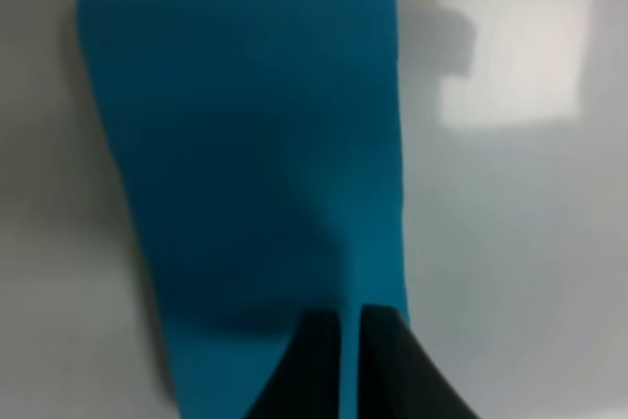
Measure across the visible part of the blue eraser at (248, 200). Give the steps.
Real size ≈ 5.1 cm
Edges: (129, 205), (402, 195)
Apparent size = sqrt((402 - 129)^2 + (205 - 195)^2) = 273 px
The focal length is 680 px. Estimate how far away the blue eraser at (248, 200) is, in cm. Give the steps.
Depth = focal length * real size / apparent size = 680 * 5.1 / 273 = 12.7 cm
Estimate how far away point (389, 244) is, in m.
0.134
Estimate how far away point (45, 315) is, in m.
0.133
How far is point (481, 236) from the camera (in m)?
0.138
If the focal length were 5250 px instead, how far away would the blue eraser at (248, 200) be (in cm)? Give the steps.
Depth = focal length * real size / apparent size = 5250 * 5.1 / 273 = 98.1 cm
